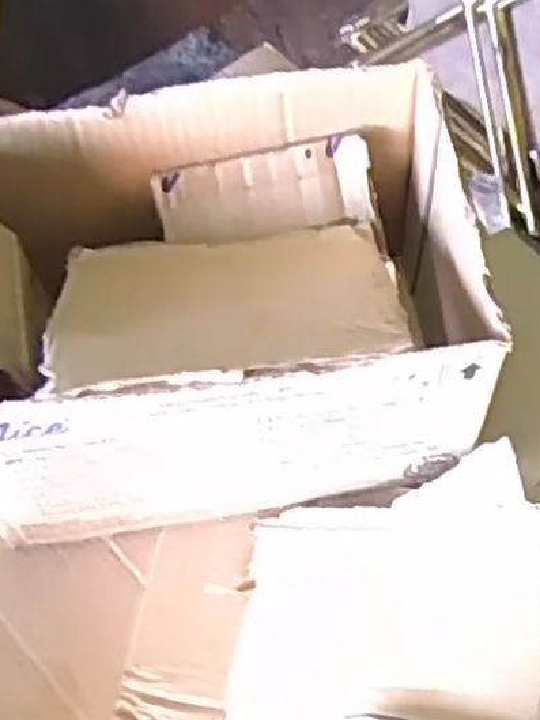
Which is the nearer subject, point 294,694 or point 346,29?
point 294,694

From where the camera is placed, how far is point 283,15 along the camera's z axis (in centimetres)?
159.1

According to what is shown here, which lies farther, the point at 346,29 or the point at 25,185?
the point at 346,29

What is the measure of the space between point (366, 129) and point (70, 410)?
0.239 meters

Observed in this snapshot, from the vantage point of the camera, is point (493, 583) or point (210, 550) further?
point (210, 550)

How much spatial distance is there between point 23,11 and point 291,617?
132.9 cm

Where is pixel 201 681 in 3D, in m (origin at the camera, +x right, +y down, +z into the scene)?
(-0.038, 0.176, 0.497)

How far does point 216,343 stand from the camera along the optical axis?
0.436 meters

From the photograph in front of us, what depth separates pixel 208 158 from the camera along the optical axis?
540mm

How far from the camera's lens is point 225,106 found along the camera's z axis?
20.31 inches

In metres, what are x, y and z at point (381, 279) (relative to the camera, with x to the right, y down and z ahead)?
(0.058, -0.041, 0.487)

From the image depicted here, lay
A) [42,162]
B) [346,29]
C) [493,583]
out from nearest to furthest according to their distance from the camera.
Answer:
[493,583], [42,162], [346,29]

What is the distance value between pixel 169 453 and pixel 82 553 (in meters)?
0.110

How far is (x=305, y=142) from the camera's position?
0.537 meters

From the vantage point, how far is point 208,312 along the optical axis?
471 mm

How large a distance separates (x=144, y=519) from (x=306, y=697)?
0.446ft

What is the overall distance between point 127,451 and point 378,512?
145mm

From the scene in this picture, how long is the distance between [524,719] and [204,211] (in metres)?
0.322

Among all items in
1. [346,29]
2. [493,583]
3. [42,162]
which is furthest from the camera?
[346,29]

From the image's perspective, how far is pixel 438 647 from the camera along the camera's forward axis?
18.32 inches

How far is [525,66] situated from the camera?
143.2cm

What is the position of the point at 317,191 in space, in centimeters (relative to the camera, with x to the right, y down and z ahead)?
(2.8, -9.4, 54.1)

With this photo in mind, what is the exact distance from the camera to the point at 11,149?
1.684ft
